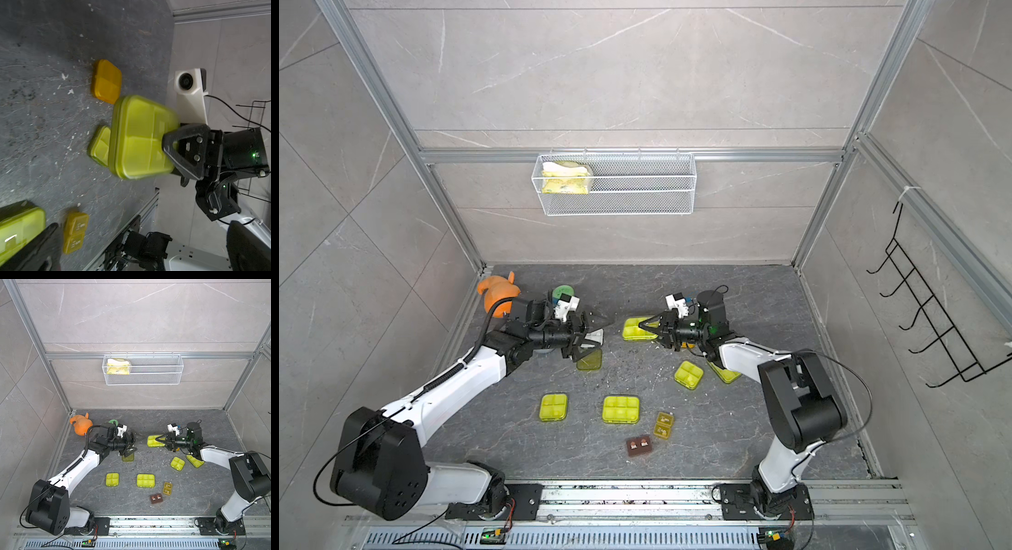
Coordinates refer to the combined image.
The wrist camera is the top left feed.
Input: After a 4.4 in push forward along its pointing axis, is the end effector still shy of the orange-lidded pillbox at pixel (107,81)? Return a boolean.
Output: True
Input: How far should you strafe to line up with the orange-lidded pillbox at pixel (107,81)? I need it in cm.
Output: 7.2 to the left
